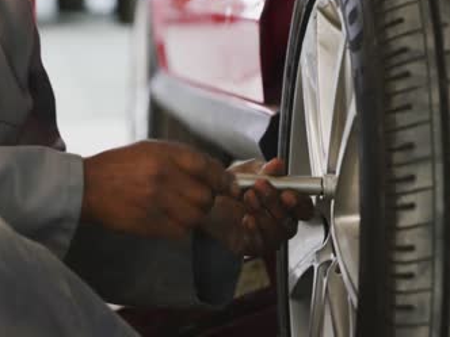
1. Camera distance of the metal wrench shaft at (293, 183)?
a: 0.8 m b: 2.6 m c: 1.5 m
c
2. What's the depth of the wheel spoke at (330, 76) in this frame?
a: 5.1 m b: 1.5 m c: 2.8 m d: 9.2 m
b
